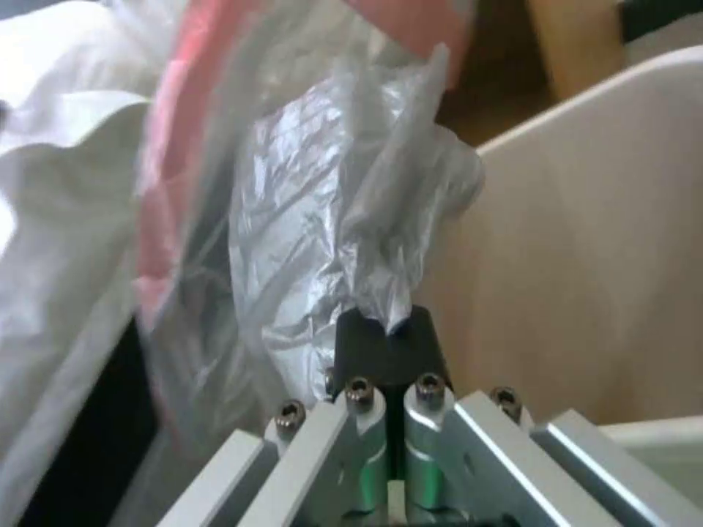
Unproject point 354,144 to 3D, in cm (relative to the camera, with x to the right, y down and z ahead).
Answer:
(0.1, -3.4, 13.4)

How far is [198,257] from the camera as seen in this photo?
0.532 ft

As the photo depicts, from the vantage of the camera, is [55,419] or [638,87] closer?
[638,87]

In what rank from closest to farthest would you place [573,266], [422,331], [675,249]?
1. [422,331]
2. [675,249]
3. [573,266]

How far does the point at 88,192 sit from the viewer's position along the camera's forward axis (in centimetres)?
40.2

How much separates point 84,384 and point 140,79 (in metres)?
0.276

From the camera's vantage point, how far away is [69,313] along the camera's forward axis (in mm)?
401

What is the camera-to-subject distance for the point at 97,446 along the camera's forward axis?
442mm

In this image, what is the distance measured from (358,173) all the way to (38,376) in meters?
0.435

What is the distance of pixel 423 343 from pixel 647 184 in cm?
18.3

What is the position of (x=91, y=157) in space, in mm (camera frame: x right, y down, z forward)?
(-291, -91, 394)

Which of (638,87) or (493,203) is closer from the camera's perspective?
(638,87)

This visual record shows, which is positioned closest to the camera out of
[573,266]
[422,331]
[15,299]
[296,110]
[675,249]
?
[422,331]

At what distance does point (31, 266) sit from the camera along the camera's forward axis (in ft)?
1.212

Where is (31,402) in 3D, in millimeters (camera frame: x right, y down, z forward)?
(-341, 109, 376)

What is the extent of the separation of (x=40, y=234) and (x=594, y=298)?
0.518 metres

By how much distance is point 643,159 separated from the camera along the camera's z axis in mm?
198

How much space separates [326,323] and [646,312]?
0.836 ft

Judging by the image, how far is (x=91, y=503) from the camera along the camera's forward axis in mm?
442

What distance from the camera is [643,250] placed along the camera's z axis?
0.229 metres

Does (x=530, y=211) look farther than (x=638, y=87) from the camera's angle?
Yes

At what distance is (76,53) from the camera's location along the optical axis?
354mm

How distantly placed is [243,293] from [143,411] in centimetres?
43.9
